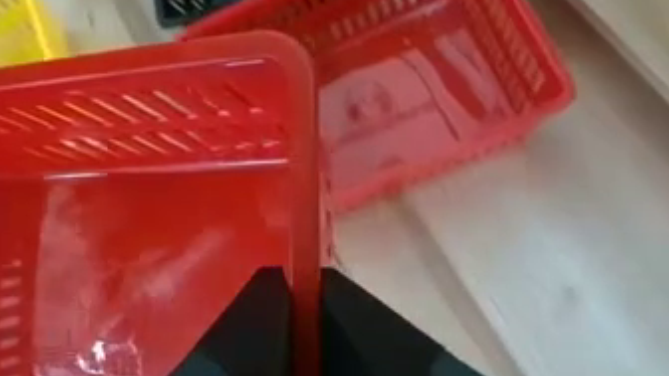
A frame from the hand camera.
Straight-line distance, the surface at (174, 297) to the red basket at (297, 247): 0.081 metres.
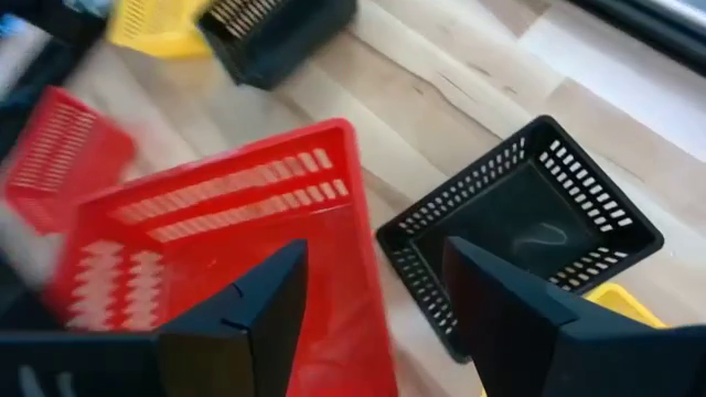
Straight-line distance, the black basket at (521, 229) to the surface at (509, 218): 0.013 metres.
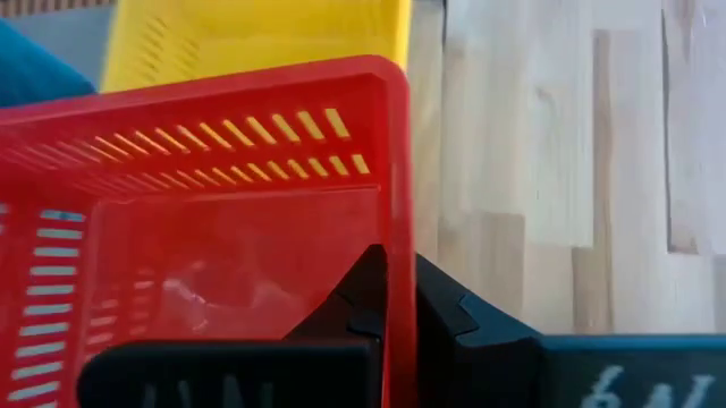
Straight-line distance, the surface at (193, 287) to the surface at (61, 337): 0.070 metres.
